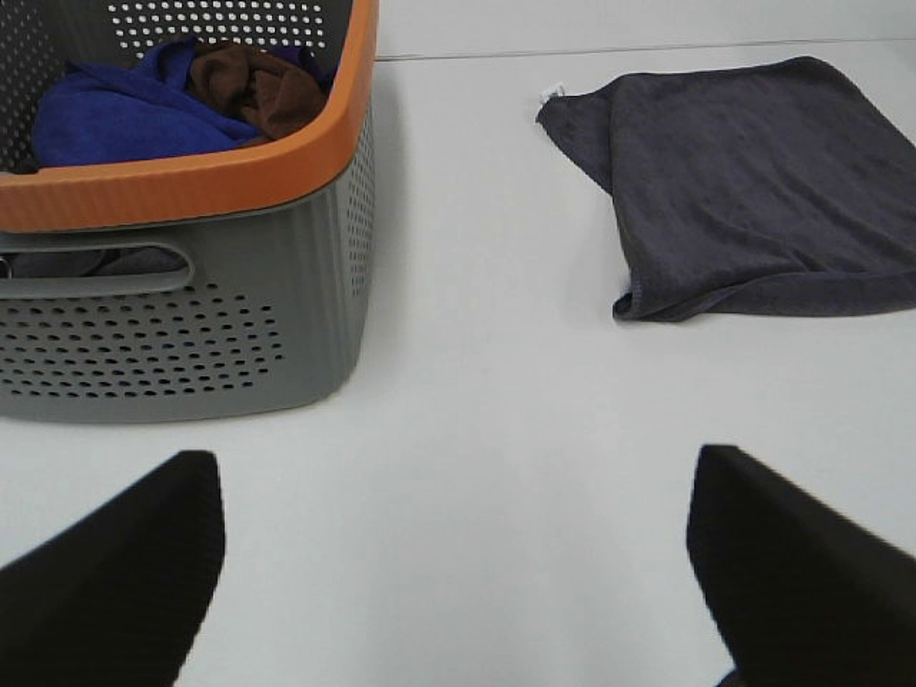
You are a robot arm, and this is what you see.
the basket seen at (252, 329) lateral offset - Left: 0.098 m.
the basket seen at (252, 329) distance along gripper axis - 0.228 m.
